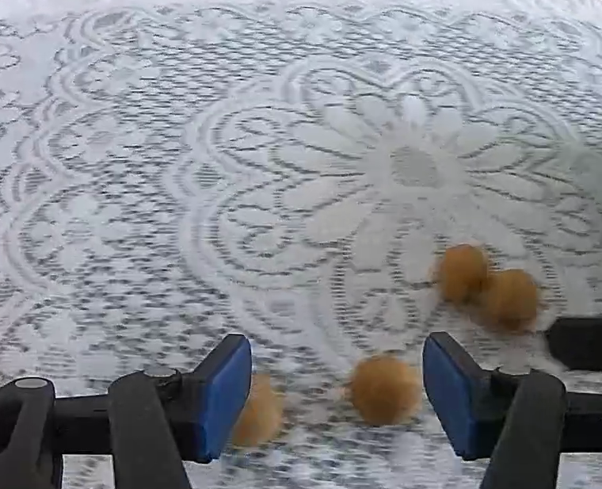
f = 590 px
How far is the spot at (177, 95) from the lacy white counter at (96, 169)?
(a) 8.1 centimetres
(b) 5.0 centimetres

a

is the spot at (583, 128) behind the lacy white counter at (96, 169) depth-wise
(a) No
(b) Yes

b

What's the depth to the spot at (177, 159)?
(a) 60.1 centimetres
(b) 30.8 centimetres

b

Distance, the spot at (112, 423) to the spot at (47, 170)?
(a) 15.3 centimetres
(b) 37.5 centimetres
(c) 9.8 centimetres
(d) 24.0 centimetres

d

